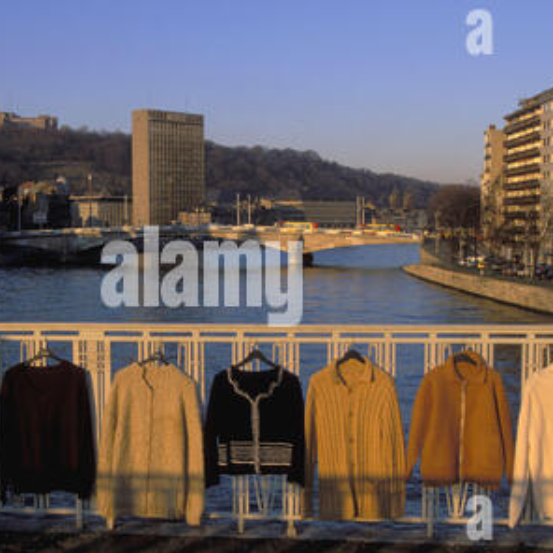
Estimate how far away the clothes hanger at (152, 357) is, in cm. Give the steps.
Endpoints: (140, 365), (164, 353)
Actual size ~ 11.9 cm
Size in the image = sqrt((164 - 140)**2 + (365 - 353)**2) = 27 px
Focal length ~ 950 px
Distance = focal length * actual size / size in the image = 950 * 11.9 / 27 = 418.7 cm
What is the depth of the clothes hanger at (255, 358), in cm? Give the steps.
Endpoints: (231, 365), (279, 365)
Actual size ~ 20.8 cm
Size in the image = 279 - 231 = 48 px
Distance = focal length * actual size / size in the image = 950 * 20.8 / 48 = 411.7 cm
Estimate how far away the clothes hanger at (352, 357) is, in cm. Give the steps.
Endpoints: (335, 363), (364, 357)
Actual size ~ 12.8 cm
Size in the image = sqrt((364 - 335)**2 + (363 - 357)**2) = 30 px
Distance = focal length * actual size / size in the image = 950 * 12.8 / 30 = 405.3 cm
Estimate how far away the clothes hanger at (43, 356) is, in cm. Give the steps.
Endpoints: (27, 360), (63, 360)
Actual size ~ 16.4 cm
Size in the image = 63 - 27 = 36 px
Distance = focal length * actual size / size in the image = 950 * 16.4 / 36 = 432.8 cm
